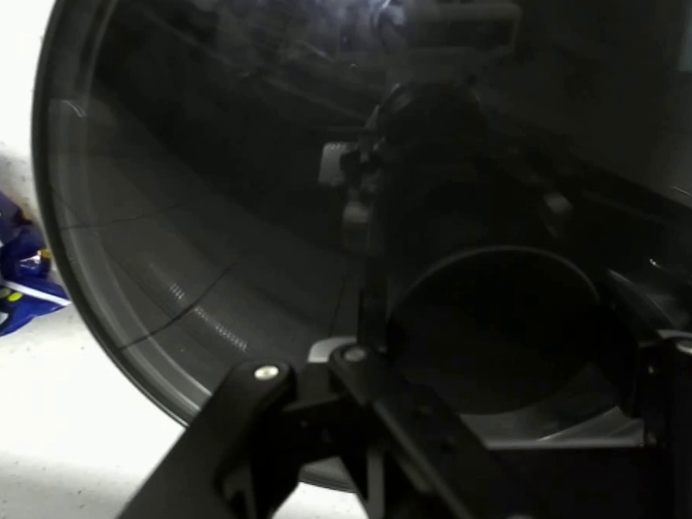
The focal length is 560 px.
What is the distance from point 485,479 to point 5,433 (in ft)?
1.144

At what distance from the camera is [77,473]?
1.179 ft

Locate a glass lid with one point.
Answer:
(215, 185)

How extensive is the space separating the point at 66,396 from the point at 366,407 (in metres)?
0.281

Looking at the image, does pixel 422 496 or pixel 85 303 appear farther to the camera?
pixel 85 303

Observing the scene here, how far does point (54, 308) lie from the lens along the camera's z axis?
0.837 feet

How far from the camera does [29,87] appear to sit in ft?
0.773

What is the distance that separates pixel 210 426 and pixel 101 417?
26.9 cm

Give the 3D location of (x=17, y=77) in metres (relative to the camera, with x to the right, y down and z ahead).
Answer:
(-0.130, -0.072, 0.233)

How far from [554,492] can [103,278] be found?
6.82 inches

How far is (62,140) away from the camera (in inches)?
7.27

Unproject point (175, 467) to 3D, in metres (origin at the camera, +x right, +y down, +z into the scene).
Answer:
(-0.026, 0.032, 0.090)

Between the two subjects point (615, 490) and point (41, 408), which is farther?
point (41, 408)

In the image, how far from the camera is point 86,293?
206 millimetres

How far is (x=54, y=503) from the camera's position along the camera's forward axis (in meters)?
0.375

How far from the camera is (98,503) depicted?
0.376 metres

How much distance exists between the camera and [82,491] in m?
0.369

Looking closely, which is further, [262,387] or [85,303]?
[85,303]
